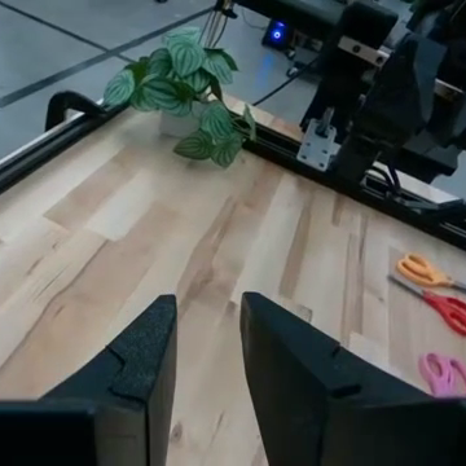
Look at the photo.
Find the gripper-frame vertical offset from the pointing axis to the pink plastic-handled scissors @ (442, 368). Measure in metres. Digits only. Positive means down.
0.224
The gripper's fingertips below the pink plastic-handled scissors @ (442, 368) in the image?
no
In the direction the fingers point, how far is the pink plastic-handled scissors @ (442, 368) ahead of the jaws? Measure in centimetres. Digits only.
27.0
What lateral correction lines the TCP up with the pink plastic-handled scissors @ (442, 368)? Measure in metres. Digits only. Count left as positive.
-0.275
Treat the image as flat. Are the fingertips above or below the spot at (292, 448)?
above
